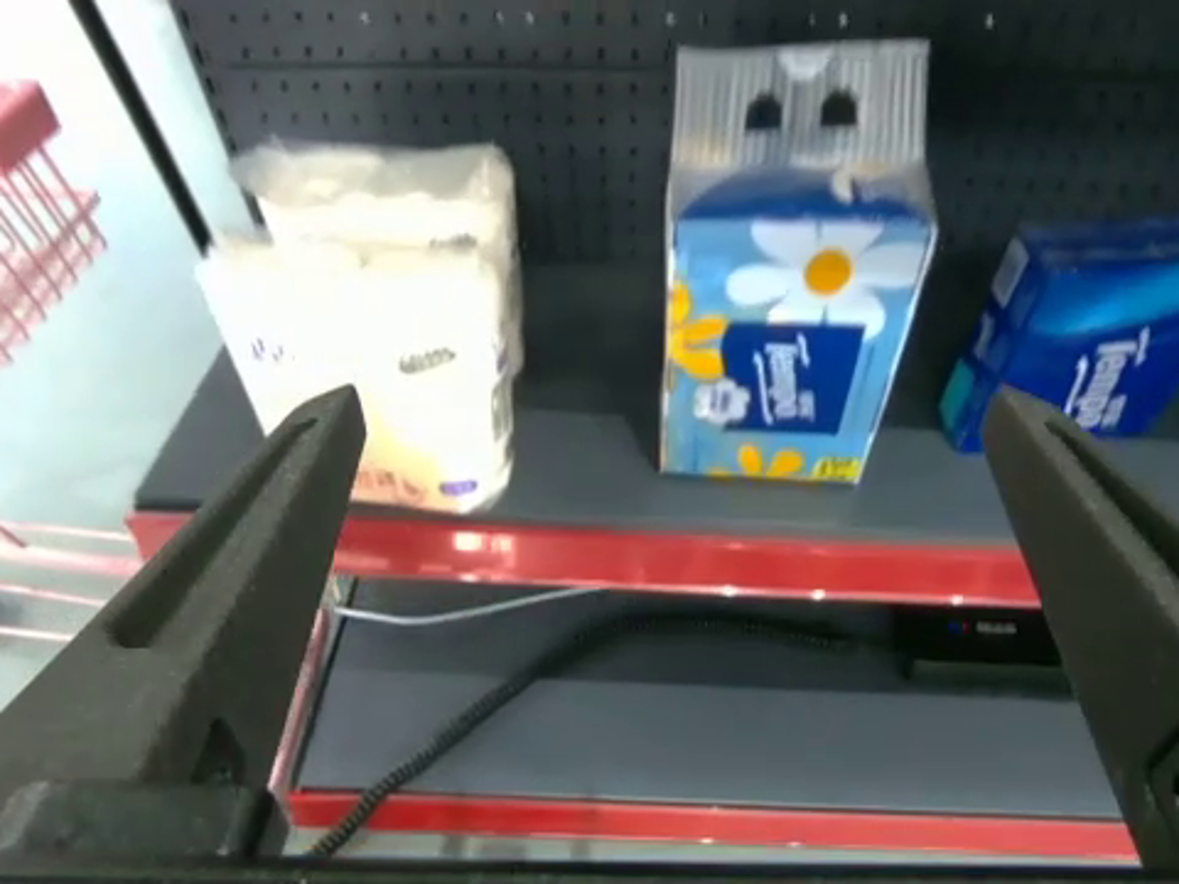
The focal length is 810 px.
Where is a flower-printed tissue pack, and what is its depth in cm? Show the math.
Pixel: (801, 217)
Edge pixels: (668, 257), (926, 263)
Apparent size = √((926 - 668)² + (263 - 257)²) = 258 px
Real size ≈ 13.3 cm
Distance = focal length × real size / apparent size = 810 × 13.3 / 258 = 41.8 cm
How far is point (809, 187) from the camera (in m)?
0.417
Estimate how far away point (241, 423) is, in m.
0.597
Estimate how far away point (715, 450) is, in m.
0.523
